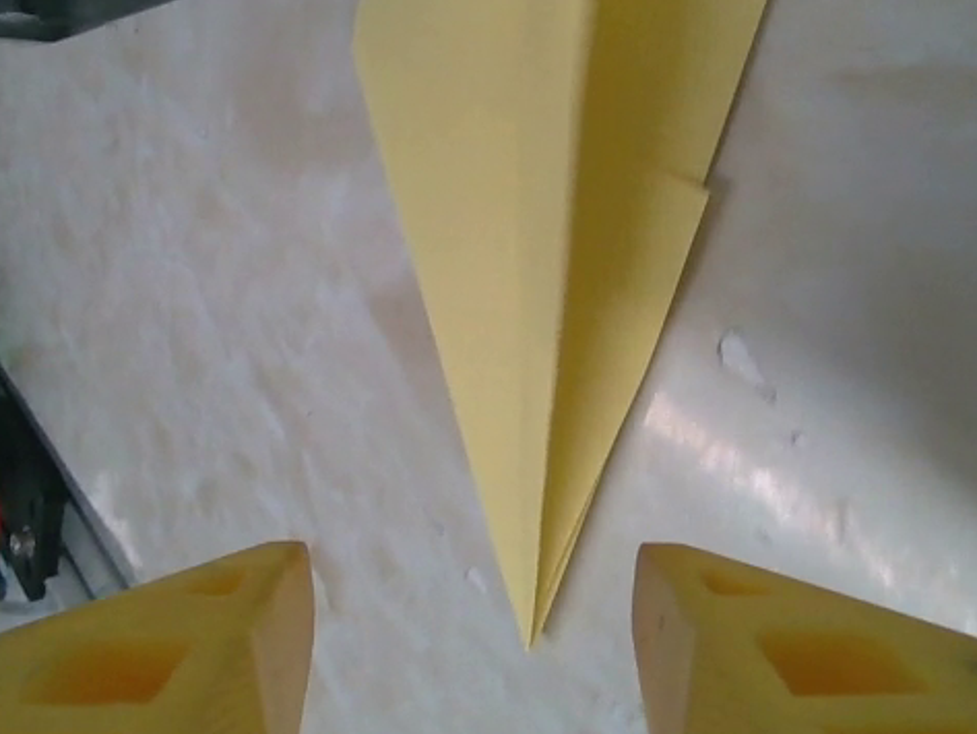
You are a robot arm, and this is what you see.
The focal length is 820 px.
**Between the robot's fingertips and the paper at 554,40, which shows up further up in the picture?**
The paper at 554,40.

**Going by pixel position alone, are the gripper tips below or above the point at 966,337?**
Below.

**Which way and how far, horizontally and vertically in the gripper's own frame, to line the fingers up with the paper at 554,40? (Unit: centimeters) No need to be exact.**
Right by 2 centimeters; up by 5 centimeters.

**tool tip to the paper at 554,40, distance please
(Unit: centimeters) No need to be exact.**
About 10 centimeters.

